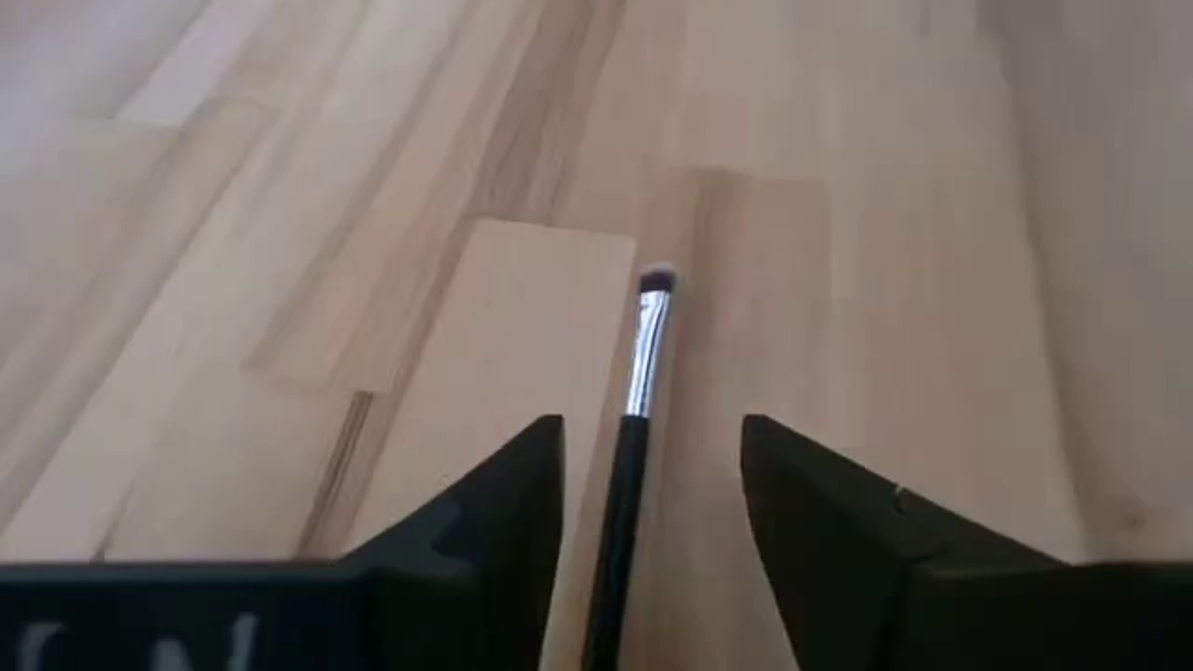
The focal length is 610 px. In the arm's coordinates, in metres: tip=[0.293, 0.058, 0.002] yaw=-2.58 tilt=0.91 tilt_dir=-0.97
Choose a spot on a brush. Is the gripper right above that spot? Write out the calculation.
Brush: pixel (634, 403)
Where the gripper would land: (655, 471)
Error right in the image ≈ -0.004 m
Error up in the image ≈ 0.014 m
Image right, in the arm's axes = (cos(yaw), sin(yaw)) = (cos(-2.58), sin(-2.58)) = (-0.846, -0.533)
Image up, in the arm's axes = (-sin(yaw), cos(yaw)) = (0.533, -0.846)
Move = error right * image right + error up * image up = -0.004 * (-0.846, -0.533) + 0.014 * (0.533, -0.846) = (0.011, -0.010) m
New position = tip + move = (0.293, 0.058) + (0.011, -0.010) = (0.304, 0.048) m
Distance to move = sqrt(0.011^2 + (-0.010)^2) = 0.015 m
Lined up (within 0.02 m)? 0.015 < 0.02, so yes
